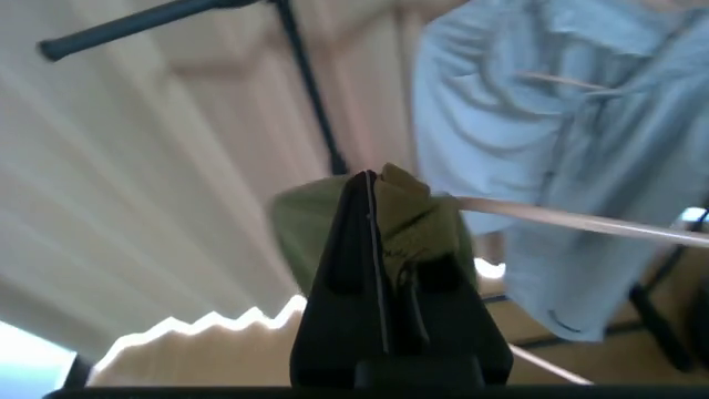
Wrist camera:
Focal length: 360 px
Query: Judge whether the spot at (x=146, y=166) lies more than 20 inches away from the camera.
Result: Yep
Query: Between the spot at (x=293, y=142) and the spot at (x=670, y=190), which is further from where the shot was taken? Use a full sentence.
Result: Of the spot at (x=670, y=190) and the spot at (x=293, y=142), the camera is farther from the spot at (x=293, y=142).
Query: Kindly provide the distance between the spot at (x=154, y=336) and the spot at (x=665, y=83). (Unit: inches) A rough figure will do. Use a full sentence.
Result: The distance of the spot at (x=154, y=336) from the spot at (x=665, y=83) is about 66 inches.
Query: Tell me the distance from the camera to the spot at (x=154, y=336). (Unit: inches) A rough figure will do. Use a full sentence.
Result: The distance between the lens and the spot at (x=154, y=336) is 57 inches.
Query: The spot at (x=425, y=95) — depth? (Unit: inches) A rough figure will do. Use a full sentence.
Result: The spot at (x=425, y=95) appears at a camera distance of 27 inches.
